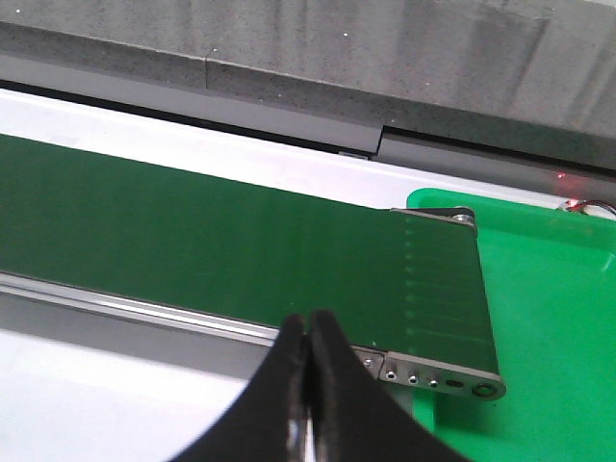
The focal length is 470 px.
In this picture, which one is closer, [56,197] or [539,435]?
[539,435]

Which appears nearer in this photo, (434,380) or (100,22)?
(434,380)

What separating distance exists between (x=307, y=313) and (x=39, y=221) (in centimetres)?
21.3

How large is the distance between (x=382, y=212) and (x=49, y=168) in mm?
287

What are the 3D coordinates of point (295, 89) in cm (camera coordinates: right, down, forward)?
(-1.0, -15.0, 54.9)

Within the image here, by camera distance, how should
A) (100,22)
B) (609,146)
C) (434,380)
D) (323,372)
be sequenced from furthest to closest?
(100,22)
(609,146)
(434,380)
(323,372)

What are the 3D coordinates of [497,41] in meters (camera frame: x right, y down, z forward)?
(0.289, -0.267, 0.718)

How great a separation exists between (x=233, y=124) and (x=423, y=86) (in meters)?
0.238

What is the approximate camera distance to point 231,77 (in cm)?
54.9

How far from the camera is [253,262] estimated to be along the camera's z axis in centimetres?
35.6

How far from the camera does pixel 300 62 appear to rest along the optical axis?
1.876ft

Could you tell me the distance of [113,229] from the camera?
36.2 cm

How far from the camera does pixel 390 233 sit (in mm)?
399

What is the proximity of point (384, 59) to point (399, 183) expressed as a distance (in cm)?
16.8

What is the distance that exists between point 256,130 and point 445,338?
37.4cm

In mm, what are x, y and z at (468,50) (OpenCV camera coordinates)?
(230, -239, 673)

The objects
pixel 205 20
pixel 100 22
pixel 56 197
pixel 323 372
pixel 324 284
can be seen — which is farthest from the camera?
pixel 205 20

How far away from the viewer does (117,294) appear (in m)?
0.318

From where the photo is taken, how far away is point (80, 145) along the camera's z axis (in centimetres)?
54.1

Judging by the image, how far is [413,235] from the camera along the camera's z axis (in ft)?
1.312

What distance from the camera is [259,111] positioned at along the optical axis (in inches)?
22.90

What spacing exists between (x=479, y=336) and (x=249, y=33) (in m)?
0.470

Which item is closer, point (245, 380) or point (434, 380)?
point (434, 380)
